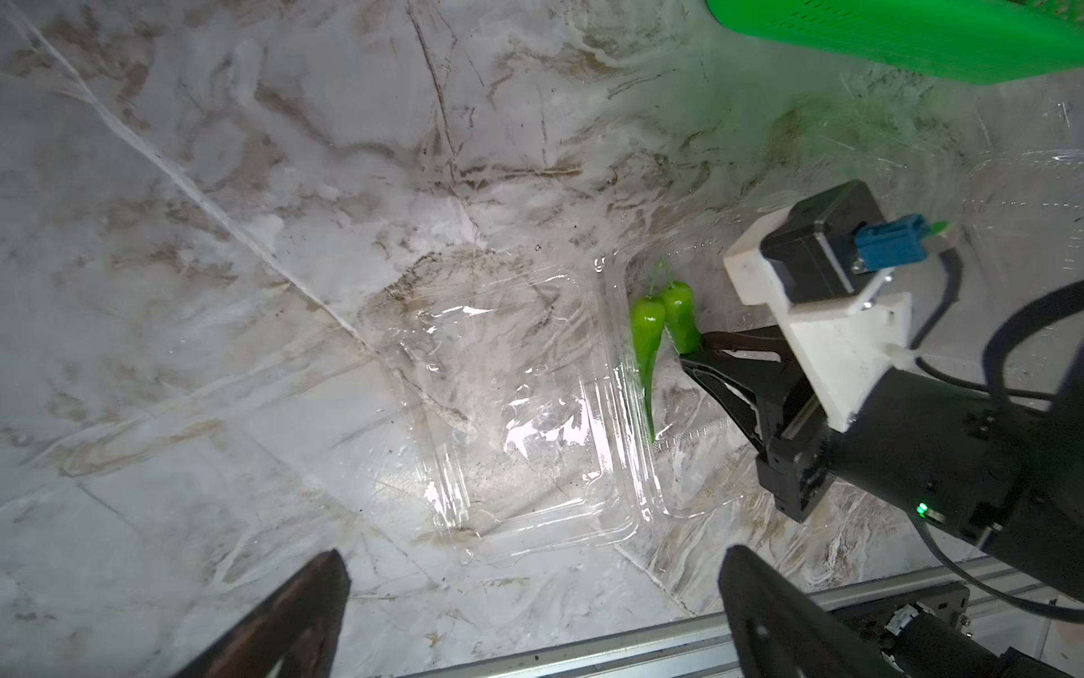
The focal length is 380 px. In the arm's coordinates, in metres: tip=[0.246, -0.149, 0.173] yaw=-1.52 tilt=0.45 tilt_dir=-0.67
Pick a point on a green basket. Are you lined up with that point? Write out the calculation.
Green basket: pixel (916, 34)
Spot straight below the gripper: (461, 400)
Offset right in the image ≈ 0.272 m
Offset up in the image ≈ 0.209 m
Image right, in the arm's axes = (cos(yaw), sin(yaw)) = (cos(-1.52), sin(-1.52)) = (0.051, -0.999)
Image up, in the arm's axes = (-sin(yaw), cos(yaw)) = (0.999, 0.051)
Move = offset right × image right + offset up × image up = 0.272 × (0.051, -0.999) + 0.209 × (0.999, 0.051) = (0.223, -0.261) m
Goal = tip + move = (0.246, -0.149) + (0.223, -0.261) = (0.469, -0.410) m
Distance to move = √(0.223² + (-0.261)²) = 0.343 m
Lined up (within 0.02 m)? 0.343 ≥ 0.02, so no
